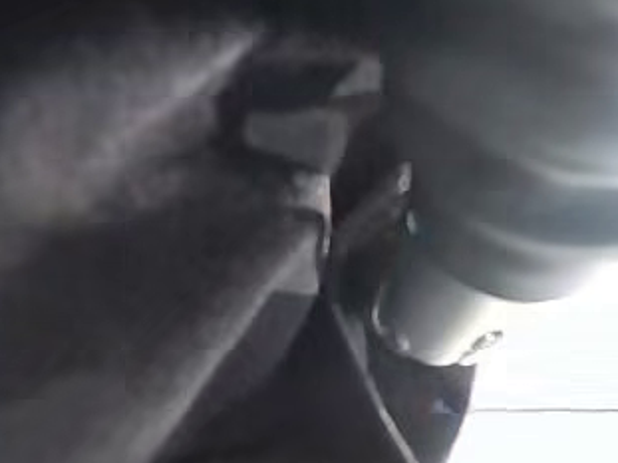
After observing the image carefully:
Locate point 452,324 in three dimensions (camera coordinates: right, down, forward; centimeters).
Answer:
(2.1, 1.4, 9.4)

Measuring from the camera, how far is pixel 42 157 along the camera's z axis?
0.074m

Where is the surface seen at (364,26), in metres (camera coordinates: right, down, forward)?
(0.007, -0.026, 0.080)

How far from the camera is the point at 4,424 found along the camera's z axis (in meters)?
0.078

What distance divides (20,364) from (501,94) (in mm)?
67

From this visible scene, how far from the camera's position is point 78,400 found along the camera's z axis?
8.2 centimetres

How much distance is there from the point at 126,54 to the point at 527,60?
0.046 metres

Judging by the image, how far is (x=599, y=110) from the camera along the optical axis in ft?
0.208

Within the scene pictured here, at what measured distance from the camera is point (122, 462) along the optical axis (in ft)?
0.260

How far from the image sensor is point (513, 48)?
2.44 inches

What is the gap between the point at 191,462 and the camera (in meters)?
0.090

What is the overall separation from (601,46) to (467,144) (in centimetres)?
1.8

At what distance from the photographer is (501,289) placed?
0.276 feet

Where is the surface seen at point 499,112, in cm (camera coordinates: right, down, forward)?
(2.0, -1.3, 6.8)

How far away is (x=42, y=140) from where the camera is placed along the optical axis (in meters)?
0.074
